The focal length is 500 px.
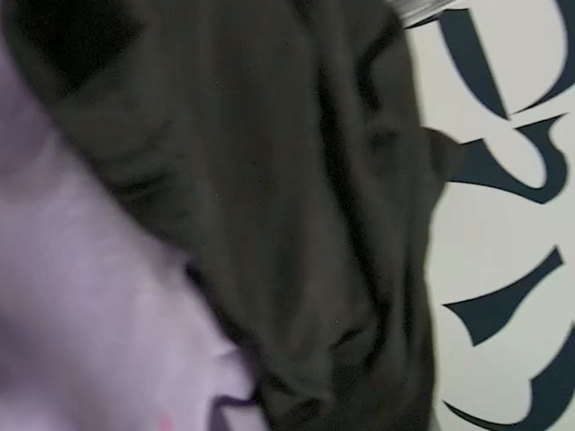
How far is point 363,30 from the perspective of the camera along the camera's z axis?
0.680 ft

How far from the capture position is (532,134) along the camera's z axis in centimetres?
53.7

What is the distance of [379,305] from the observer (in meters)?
0.218

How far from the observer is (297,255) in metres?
0.137

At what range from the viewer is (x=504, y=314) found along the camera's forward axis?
56.2 cm

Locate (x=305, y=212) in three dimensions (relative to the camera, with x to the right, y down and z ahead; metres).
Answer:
(0.003, -0.001, 0.141)

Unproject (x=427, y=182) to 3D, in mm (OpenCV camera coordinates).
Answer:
(57, -15, 245)

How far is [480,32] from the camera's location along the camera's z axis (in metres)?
0.542

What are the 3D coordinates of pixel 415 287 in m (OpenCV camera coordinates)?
(0.052, 0.029, 0.249)

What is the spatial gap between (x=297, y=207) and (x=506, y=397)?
0.498 metres

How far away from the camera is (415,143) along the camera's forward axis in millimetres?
232

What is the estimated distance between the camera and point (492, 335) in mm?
567

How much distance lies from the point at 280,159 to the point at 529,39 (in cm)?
46.6

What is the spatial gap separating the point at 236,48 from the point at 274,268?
2.24 inches

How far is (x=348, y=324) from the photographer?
0.203 metres

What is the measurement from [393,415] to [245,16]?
0.603ft

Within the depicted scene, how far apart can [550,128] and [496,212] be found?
0.083 m
